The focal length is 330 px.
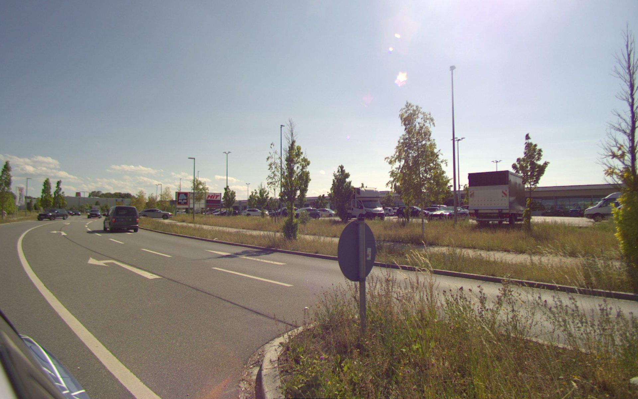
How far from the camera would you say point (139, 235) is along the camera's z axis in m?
21.0

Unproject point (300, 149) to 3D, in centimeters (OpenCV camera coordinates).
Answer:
(-60, -211, 1469)

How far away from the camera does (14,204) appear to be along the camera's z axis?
77.0m

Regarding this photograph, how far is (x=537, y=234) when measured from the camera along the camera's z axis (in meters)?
15.6

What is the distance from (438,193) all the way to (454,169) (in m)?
6.72

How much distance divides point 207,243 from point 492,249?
12607mm

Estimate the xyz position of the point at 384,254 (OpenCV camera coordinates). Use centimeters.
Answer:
(245, 189, 1157)

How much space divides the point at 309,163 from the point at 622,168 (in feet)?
33.3

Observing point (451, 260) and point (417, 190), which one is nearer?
point (451, 260)

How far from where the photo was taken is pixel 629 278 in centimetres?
663

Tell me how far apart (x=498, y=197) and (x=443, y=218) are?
4331 mm

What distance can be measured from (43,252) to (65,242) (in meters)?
4.01

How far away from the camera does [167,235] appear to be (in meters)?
21.7

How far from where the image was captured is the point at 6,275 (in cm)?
755

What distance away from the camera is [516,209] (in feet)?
68.6

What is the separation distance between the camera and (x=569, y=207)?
73.2 m

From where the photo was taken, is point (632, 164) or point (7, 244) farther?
point (7, 244)

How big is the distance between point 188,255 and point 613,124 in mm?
12135

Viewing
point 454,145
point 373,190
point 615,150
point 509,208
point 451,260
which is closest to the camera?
point 615,150

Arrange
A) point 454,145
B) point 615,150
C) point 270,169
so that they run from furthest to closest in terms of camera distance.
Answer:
point 270,169, point 454,145, point 615,150

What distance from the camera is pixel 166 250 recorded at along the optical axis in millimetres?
12826

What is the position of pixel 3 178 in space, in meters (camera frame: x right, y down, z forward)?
(-36.97, -2.34, 39.42)

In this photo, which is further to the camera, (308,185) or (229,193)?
(229,193)
